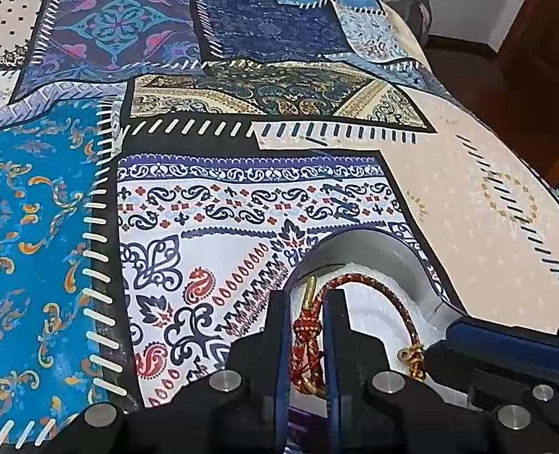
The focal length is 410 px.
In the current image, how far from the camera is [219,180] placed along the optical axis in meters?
0.221

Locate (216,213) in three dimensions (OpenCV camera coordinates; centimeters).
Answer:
(-3.2, -0.7, 20.3)

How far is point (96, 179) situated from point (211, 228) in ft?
0.250

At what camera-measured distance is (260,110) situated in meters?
0.267

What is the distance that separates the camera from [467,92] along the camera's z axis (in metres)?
1.633

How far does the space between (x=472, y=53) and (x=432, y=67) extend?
0.441 metres

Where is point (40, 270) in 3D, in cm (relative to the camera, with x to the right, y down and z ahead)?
(-11.7, 2.3, 17.4)

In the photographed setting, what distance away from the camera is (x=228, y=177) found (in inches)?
8.88

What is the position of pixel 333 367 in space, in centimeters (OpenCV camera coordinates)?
(1.2, 3.2, 8.9)

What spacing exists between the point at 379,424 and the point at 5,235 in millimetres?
203

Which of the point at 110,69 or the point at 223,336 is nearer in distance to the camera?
the point at 223,336

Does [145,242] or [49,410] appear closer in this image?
[49,410]

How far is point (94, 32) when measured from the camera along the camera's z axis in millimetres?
390

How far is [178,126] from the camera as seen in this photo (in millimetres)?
235

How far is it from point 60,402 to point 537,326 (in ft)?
0.826

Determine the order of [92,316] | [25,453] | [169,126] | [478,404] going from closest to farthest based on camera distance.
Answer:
[25,453] < [478,404] < [92,316] < [169,126]

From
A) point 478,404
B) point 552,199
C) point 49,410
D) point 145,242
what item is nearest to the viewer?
point 478,404

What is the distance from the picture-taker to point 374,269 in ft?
0.611

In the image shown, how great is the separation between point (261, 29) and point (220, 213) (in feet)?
1.259

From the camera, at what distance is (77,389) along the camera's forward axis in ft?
0.466

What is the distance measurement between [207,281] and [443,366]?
0.106m

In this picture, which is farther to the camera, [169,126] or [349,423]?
[169,126]

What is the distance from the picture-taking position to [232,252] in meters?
0.192
